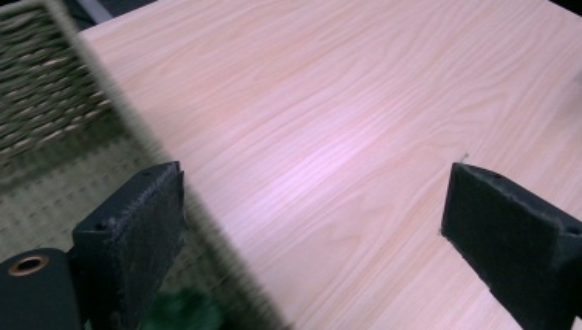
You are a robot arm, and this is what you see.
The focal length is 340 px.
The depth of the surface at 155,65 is 13.6 inches.
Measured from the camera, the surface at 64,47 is 9.3 inches away.
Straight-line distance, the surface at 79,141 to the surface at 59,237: 3.4 inches.
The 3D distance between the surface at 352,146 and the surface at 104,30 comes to 12.1 inches.
